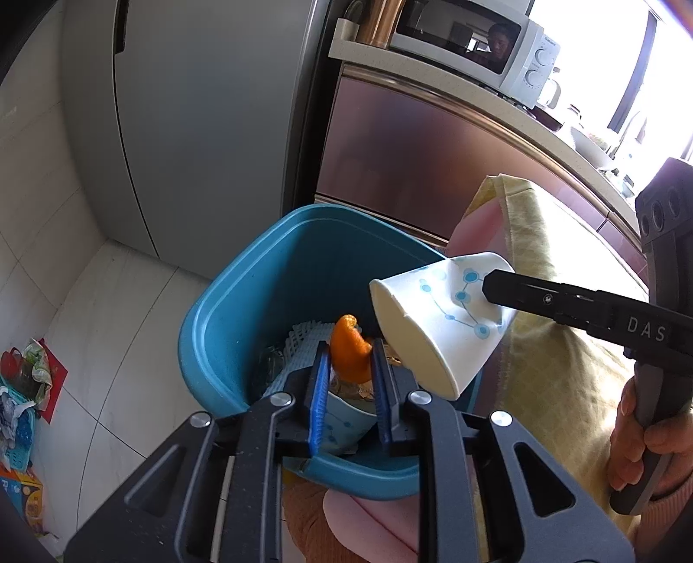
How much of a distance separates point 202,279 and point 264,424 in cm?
95.9

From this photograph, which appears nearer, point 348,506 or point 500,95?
point 348,506

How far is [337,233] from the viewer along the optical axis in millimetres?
245

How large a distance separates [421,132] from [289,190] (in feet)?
0.99

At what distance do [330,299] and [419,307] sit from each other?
0.18 metres

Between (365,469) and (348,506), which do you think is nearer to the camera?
(365,469)

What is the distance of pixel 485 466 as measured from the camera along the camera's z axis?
0.179ft

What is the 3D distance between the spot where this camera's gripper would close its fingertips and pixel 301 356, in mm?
182

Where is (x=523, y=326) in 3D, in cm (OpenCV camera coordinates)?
(12.9, 3.4, 16.5)

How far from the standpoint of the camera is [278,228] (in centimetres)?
20.2

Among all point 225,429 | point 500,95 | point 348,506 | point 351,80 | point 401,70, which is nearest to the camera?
point 225,429

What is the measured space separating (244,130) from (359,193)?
294 millimetres

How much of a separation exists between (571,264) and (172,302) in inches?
40.90

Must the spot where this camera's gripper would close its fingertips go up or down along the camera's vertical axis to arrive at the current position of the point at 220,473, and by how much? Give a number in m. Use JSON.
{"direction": "down", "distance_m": 0.022}

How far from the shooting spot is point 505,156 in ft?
1.41

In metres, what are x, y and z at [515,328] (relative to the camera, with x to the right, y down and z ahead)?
(0.126, 0.036, 0.172)

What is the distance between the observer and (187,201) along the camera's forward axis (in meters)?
0.58

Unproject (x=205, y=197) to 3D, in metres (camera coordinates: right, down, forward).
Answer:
(-0.350, -0.202, 0.562)

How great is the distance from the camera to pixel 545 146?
375 mm

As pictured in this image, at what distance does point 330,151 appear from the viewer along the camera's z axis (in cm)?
52.5

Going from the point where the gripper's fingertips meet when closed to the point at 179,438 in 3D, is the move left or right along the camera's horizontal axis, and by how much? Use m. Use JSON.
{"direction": "left", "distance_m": 0.049}

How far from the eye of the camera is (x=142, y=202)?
0.61 m

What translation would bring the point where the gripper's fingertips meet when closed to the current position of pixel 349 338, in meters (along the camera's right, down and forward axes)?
(0.000, -0.010, -0.016)

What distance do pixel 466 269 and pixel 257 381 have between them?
10.03 inches

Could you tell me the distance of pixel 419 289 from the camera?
5.63 inches

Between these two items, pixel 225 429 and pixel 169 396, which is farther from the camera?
pixel 169 396

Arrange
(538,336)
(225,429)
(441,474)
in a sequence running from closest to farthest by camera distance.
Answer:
(441,474)
(225,429)
(538,336)
